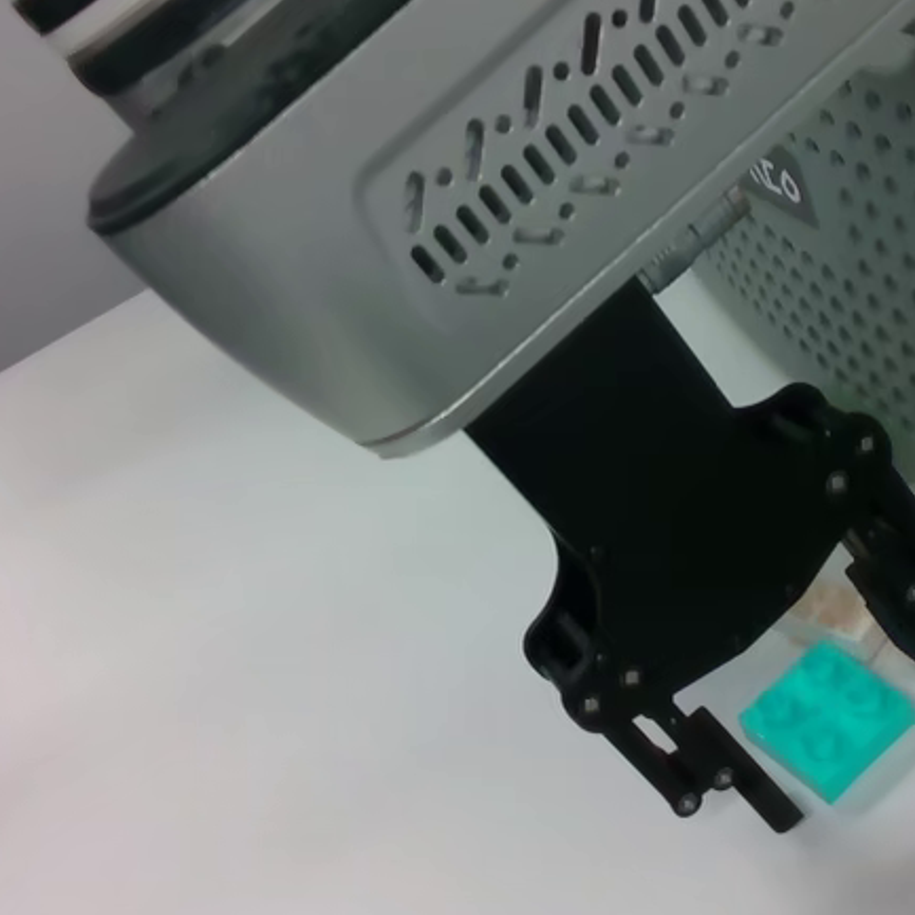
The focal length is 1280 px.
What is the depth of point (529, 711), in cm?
36.5
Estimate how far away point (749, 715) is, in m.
0.32
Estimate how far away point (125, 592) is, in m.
0.49
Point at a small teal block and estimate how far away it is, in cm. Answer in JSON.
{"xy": [831, 717], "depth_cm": 31.4}
